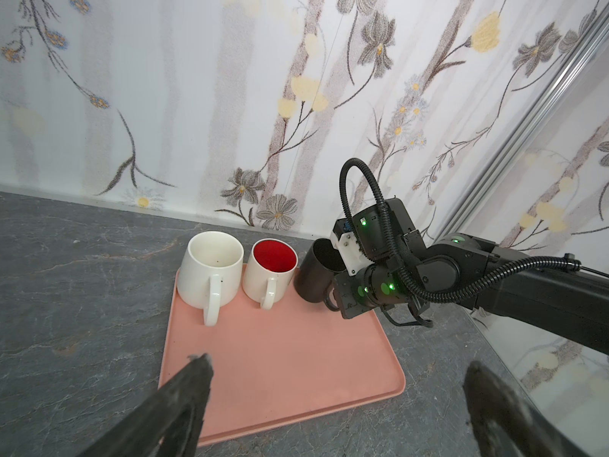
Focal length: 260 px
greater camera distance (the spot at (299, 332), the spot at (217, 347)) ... the spot at (299, 332)
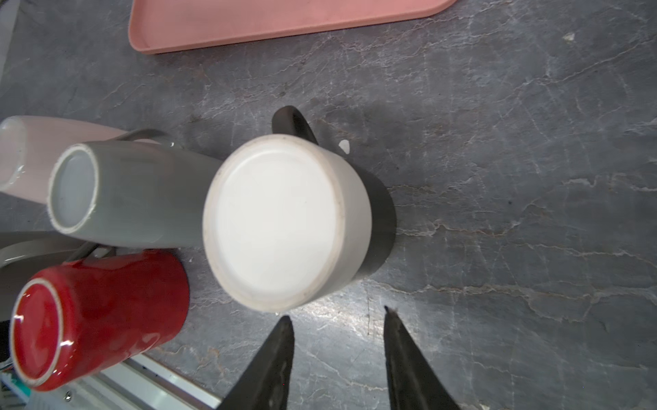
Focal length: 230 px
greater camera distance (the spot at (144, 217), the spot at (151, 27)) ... the spot at (151, 27)
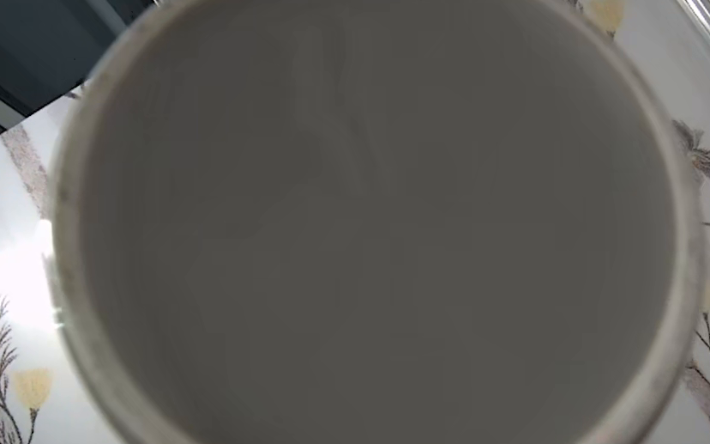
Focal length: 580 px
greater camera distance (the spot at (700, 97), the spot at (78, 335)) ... the spot at (700, 97)
